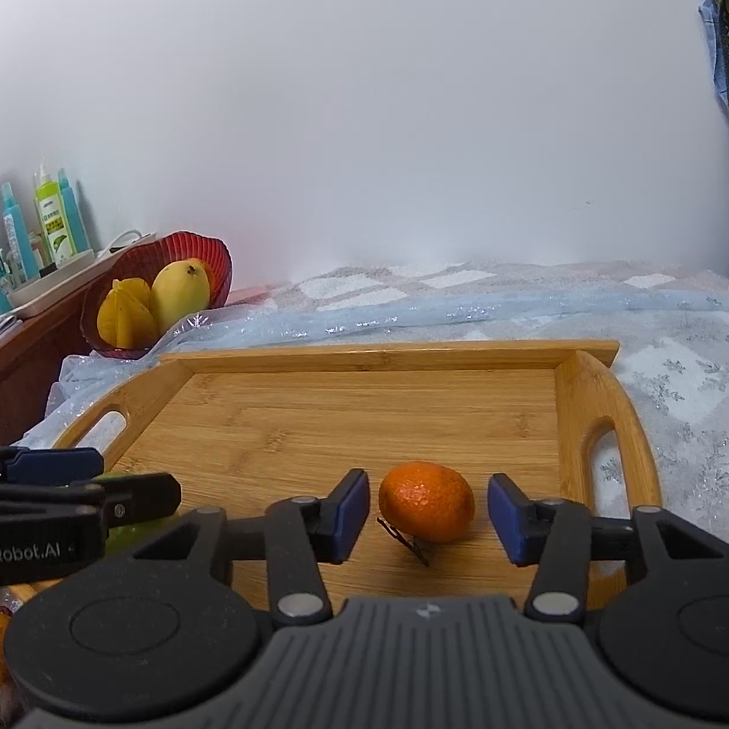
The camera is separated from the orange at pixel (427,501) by 0.16 m.
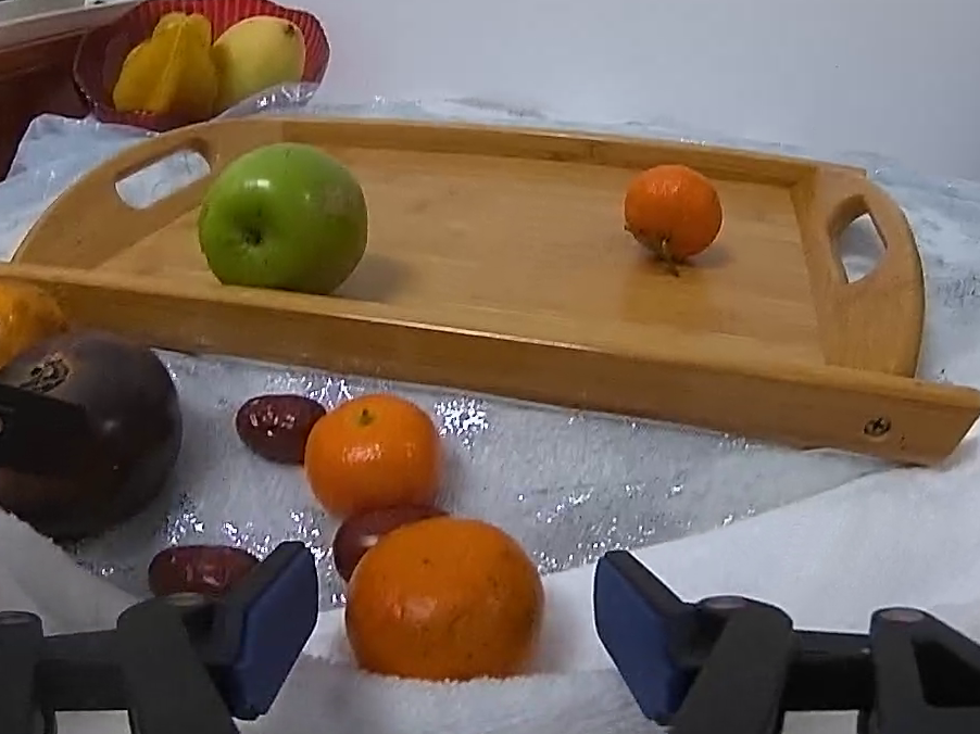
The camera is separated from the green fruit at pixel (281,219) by 0.26 m.
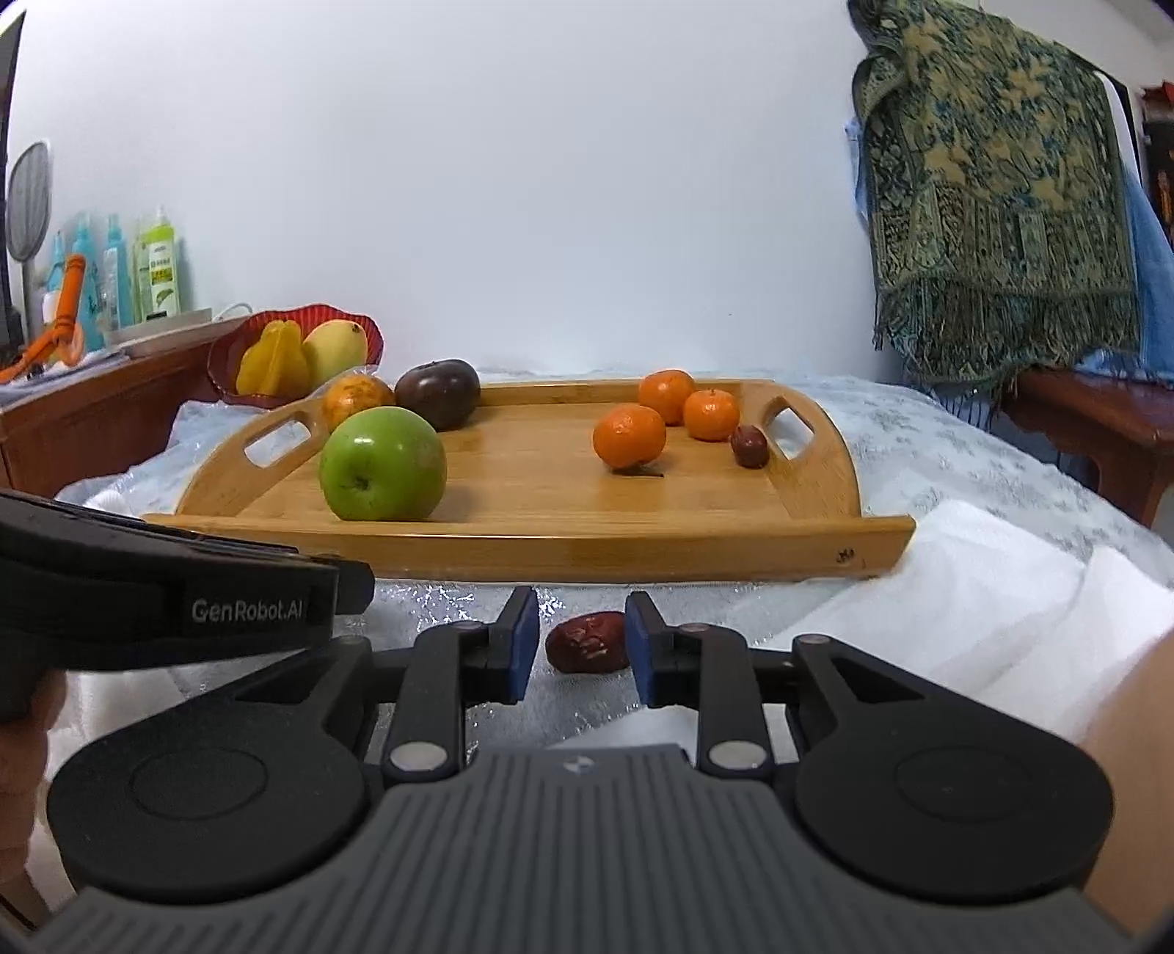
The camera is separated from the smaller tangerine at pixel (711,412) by 0.34 m.
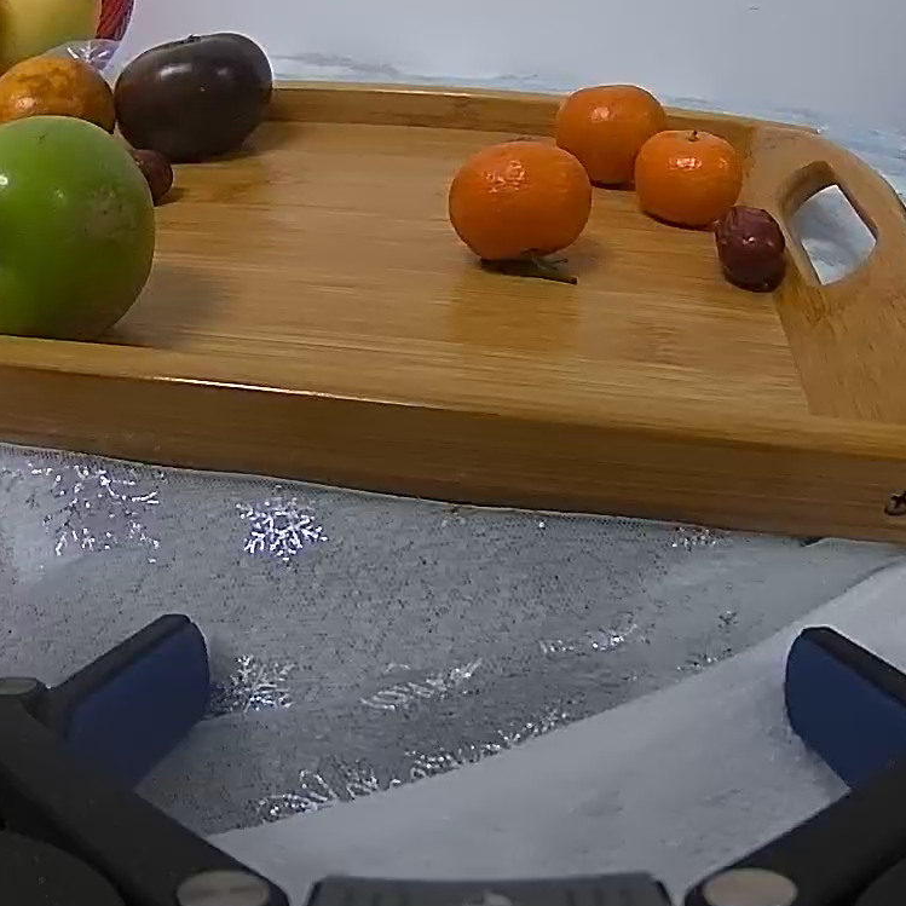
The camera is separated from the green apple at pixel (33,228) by 0.18 m.
